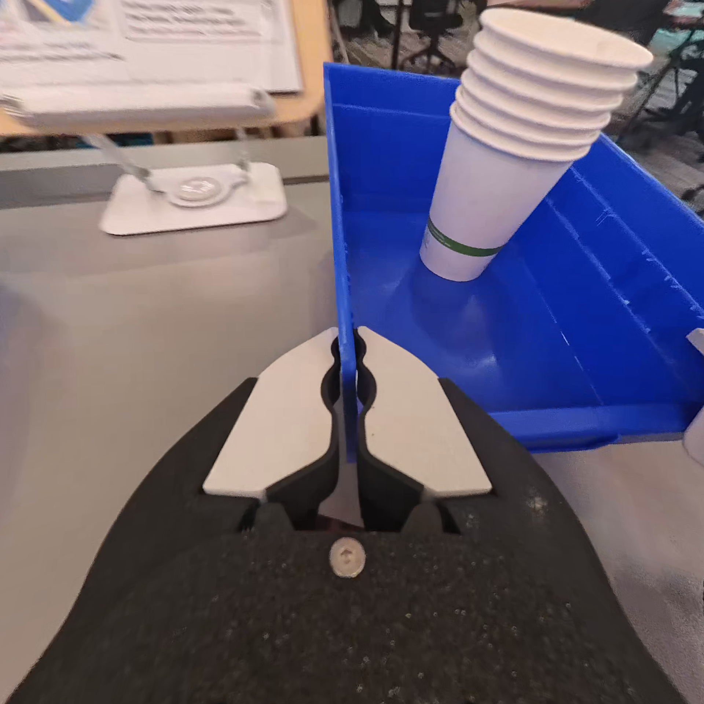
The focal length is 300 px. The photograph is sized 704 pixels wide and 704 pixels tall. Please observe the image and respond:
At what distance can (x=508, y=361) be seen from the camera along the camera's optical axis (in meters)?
0.23

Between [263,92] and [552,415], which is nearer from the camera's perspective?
[552,415]

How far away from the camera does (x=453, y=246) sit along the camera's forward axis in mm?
237

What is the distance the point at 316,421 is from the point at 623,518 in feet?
0.79

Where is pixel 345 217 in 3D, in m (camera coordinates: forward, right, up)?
(0.299, -0.007, 0.136)

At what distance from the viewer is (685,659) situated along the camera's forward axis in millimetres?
158

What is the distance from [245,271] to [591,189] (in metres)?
0.32

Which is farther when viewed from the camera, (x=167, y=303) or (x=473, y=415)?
(x=167, y=303)

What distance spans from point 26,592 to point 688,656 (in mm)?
364

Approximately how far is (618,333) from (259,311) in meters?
0.29

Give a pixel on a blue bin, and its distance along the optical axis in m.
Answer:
(628, 343), 0.196 m

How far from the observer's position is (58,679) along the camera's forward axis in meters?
0.04

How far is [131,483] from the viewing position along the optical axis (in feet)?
0.66

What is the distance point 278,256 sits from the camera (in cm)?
34.7

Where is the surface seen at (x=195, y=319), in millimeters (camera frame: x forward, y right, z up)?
(286, -152, 31)

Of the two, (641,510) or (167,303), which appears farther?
(167,303)

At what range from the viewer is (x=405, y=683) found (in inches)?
1.47

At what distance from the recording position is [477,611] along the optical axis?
0.141ft
